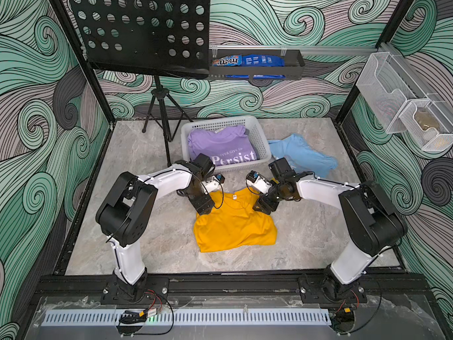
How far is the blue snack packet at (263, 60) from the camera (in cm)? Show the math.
Endpoints: (242, 60), (284, 61)
Physical span: about 16.9 cm
Span in the image = sqrt((284 - 242)^2 + (61 - 60)^2) = 42 px
Focal length: about 240 px
Depth = focal length * physical span / span in the image = 240 * 16.9 / 42 = 96.6 cm
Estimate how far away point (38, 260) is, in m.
0.765
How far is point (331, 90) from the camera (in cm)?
116.4
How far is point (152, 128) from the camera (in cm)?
119.6
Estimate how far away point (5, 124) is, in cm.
64.6
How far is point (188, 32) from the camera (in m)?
0.688
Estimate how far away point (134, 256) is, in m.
0.585
